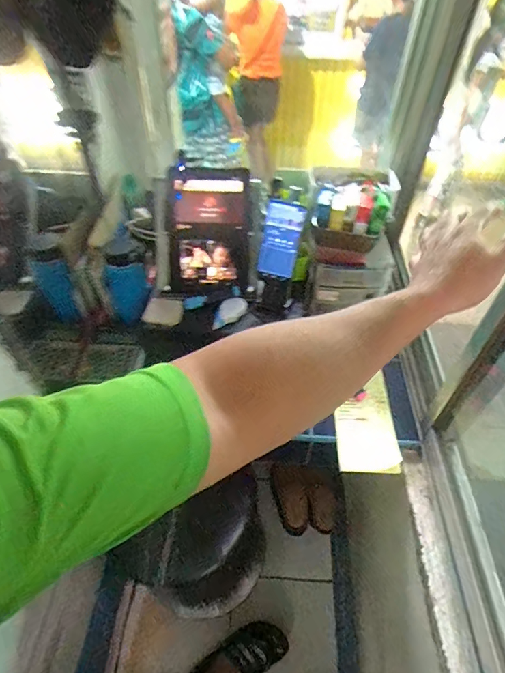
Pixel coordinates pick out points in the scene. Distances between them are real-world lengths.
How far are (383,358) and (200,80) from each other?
228.1cm

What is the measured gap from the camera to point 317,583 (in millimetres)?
1184

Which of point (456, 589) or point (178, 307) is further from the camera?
point (178, 307)

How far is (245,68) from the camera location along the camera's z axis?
231.8 cm

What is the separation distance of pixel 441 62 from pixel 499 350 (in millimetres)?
630

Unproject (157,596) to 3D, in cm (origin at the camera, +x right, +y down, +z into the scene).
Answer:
(-26.9, 74.1, 113.7)

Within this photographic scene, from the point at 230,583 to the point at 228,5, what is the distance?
245.8cm

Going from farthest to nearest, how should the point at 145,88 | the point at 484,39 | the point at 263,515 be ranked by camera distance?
the point at 484,39 > the point at 263,515 > the point at 145,88

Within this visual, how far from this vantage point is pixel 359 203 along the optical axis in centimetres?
84.2

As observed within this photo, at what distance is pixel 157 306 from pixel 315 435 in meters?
0.411

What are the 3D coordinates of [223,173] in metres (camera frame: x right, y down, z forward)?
(-0.059, -0.331, 0.809)

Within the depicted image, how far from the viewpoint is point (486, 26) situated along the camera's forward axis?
82.50 inches

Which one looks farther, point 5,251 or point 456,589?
point 5,251

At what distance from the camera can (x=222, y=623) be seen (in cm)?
113.8

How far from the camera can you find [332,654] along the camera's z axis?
1.070 meters

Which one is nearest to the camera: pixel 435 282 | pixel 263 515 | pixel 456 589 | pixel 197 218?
pixel 435 282

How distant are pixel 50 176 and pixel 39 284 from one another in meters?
0.315

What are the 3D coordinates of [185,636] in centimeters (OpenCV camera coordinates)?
(-18.6, 83.1, 110.7)

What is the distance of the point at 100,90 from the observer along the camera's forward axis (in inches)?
29.61

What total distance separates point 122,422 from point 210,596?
117.7cm

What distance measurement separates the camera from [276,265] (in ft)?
2.609

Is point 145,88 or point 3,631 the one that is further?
point 145,88

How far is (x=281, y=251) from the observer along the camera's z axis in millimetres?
780
